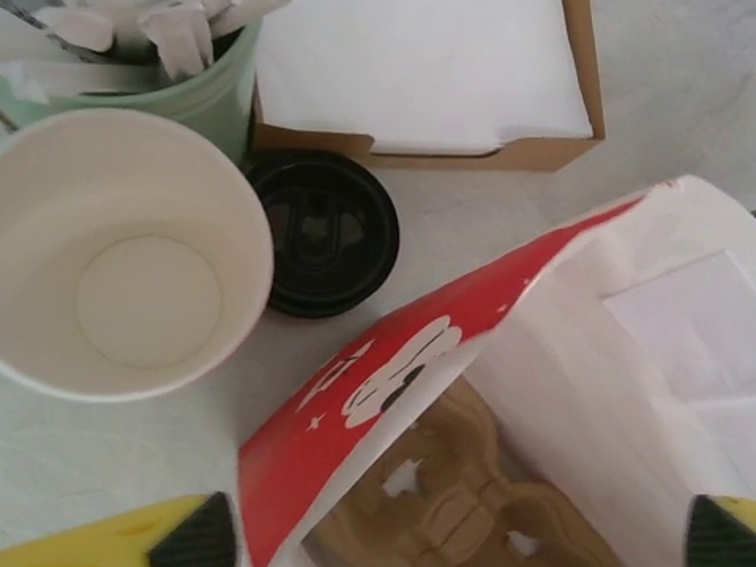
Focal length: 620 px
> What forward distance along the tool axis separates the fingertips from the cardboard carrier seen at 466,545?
about 16.8 cm
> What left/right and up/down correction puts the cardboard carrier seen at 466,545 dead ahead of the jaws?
right: 0.5 cm and down: 19.2 cm
